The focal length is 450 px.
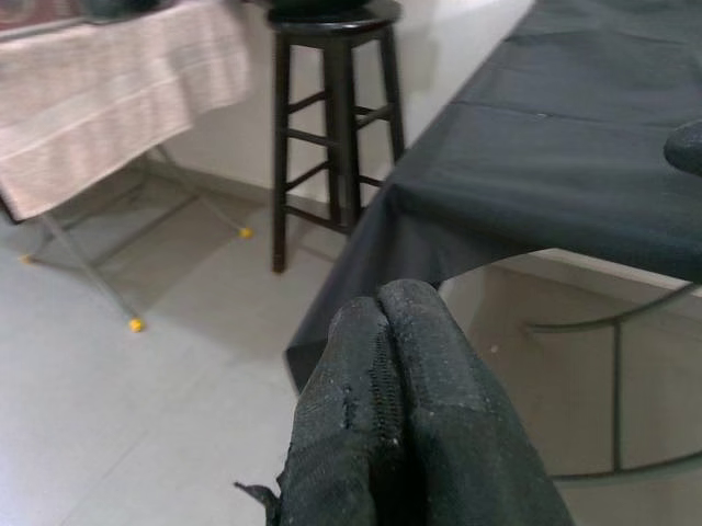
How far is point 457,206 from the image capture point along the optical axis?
25.5 centimetres

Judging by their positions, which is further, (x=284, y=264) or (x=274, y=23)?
(x=284, y=264)

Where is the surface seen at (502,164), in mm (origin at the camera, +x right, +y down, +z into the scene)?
(90, -59, 270)

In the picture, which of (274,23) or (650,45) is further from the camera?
(274,23)

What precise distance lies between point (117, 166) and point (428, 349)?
833mm

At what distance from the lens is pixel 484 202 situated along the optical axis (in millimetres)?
248

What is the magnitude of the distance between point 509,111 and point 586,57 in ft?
0.520

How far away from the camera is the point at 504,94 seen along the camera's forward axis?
0.368m

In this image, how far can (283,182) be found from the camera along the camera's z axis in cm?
103.2

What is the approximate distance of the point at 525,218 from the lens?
23.9cm

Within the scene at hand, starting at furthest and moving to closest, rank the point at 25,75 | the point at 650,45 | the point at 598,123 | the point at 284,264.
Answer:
the point at 284,264, the point at 25,75, the point at 650,45, the point at 598,123

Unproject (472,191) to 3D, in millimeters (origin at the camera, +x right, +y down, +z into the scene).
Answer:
(66, -41, 254)

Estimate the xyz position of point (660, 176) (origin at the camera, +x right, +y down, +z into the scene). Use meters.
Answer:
(0.167, -0.047, 0.242)

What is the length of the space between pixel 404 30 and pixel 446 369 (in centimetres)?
103.8

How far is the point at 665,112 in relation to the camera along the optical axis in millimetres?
316

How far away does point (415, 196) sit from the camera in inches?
10.49

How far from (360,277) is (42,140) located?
2.017 ft

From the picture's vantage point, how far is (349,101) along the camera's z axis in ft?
2.817

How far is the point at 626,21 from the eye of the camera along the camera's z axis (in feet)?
1.657

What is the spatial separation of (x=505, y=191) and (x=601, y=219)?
2.00 inches

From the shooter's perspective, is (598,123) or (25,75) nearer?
(598,123)

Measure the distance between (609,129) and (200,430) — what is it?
0.859 metres

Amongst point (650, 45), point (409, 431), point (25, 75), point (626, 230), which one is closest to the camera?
point (409, 431)
